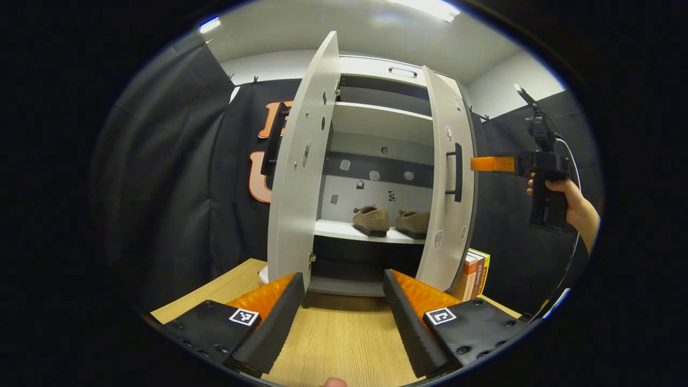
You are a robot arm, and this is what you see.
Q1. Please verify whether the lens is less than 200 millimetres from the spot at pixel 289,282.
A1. yes

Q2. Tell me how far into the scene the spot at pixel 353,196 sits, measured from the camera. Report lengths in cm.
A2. 79.1 centimetres, roughly.

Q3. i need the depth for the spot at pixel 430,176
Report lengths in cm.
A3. The camera is 78.6 centimetres from the spot at pixel 430,176.

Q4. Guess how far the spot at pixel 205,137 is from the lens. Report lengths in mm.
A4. Around 711 millimetres.

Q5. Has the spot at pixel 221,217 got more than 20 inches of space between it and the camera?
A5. yes

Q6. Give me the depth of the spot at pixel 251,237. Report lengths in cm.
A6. Around 97.1 centimetres.

